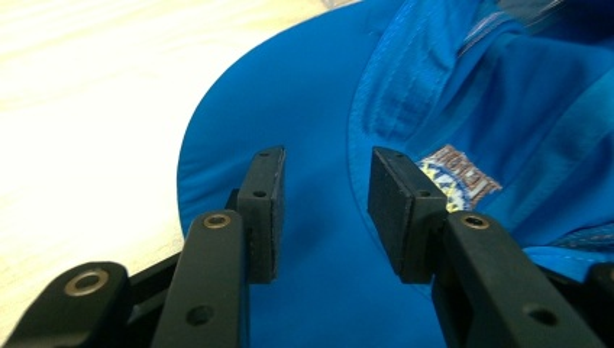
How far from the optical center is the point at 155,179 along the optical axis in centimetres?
13.5

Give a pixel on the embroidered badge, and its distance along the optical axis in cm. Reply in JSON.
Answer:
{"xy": [458, 177], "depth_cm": 15.2}

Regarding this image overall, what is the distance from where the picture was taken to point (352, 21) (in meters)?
0.168

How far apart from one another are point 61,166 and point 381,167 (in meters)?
0.133

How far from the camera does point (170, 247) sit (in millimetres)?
127

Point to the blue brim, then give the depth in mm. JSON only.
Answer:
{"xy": [290, 94], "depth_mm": 156}

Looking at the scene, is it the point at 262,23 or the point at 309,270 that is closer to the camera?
the point at 309,270

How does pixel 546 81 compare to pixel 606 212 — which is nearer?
pixel 606 212

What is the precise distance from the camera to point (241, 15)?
0.545ft

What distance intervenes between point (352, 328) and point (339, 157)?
0.239 feet

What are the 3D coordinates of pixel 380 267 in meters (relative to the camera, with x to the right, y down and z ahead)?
(0.030, 0.038, 0.127)

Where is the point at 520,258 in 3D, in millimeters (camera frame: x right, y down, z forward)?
(42, 17, 61)

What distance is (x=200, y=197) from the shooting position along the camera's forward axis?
126 mm

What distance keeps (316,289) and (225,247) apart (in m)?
0.068

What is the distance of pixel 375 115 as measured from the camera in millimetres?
159

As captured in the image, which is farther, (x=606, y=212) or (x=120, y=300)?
(x=606, y=212)

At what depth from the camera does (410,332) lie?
0.387ft

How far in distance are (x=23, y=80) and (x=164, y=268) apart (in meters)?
0.138

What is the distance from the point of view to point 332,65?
16.3 cm
